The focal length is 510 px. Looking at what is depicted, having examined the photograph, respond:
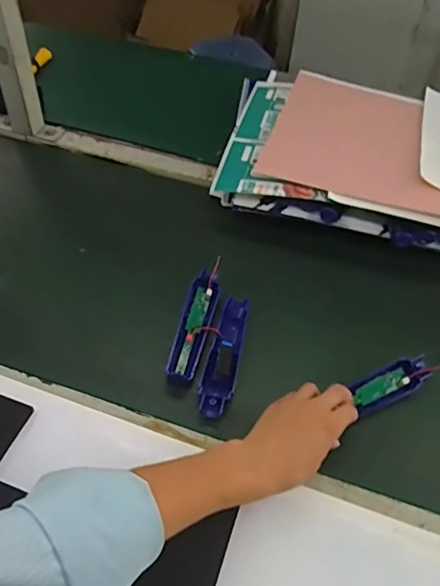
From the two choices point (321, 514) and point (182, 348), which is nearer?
point (321, 514)

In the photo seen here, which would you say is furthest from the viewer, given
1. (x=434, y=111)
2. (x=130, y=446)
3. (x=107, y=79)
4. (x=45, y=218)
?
(x=107, y=79)

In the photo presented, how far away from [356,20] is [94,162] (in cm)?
157.5

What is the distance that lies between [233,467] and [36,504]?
0.16 meters

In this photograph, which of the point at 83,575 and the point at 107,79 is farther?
the point at 107,79

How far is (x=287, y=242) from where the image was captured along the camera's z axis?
3.238ft

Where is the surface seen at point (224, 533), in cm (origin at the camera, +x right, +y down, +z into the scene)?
(0.4, 22.5, 48.6)

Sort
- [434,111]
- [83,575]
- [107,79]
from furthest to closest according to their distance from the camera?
[107,79], [434,111], [83,575]

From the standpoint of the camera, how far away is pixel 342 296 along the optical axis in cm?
101.3

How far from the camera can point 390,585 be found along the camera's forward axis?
46.4 cm

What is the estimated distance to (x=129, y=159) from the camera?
0.87m

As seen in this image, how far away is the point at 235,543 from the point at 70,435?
7.76 inches

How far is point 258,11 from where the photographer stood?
235.0 centimetres

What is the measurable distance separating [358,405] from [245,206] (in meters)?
0.33

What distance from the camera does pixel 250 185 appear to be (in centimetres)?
73.7

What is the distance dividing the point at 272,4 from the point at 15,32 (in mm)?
1711

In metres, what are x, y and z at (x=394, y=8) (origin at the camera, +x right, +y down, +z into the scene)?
(0.649, -1.062, 1.926)

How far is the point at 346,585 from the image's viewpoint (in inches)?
18.54

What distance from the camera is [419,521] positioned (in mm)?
524

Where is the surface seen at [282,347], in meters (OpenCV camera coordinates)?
(0.126, 0.110, 1.052)

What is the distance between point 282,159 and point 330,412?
39.8 cm

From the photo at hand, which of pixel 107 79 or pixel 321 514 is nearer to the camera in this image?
pixel 321 514

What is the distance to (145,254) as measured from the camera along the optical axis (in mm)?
955
